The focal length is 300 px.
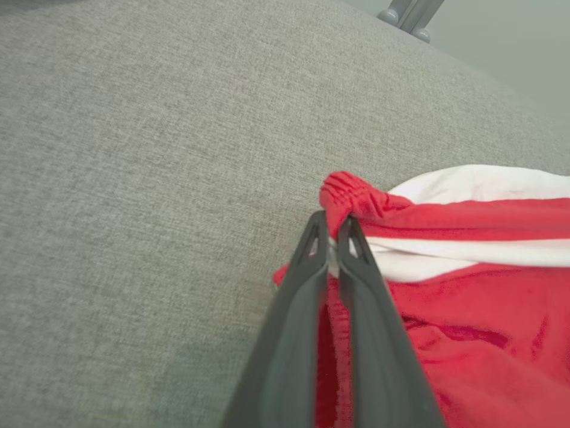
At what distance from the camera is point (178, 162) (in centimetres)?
14.0

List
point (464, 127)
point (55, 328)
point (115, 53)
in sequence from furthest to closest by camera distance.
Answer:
point (464, 127), point (115, 53), point (55, 328)

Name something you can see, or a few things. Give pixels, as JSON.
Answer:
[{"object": "gathered waistband", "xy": [354, 195]}]

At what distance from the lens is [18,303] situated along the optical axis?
0.360 ft

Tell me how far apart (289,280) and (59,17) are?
0.600 ft

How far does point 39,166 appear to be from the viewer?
0.13 meters

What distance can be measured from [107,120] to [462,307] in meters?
0.18

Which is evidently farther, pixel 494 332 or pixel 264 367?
pixel 494 332

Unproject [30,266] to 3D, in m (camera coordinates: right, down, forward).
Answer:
(-0.090, 0.019, 0.114)

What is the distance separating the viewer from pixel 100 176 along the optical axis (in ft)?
0.43

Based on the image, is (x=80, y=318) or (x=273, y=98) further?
(x=273, y=98)

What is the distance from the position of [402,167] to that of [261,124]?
8.6 centimetres

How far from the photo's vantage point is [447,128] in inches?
7.75

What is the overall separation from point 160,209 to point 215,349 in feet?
0.20

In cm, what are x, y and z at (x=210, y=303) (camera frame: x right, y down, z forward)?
(-2.8, 3.5, 12.2)

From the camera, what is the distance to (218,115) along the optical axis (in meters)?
0.15

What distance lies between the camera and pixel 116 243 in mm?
123

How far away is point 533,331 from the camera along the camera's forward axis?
0.460 ft
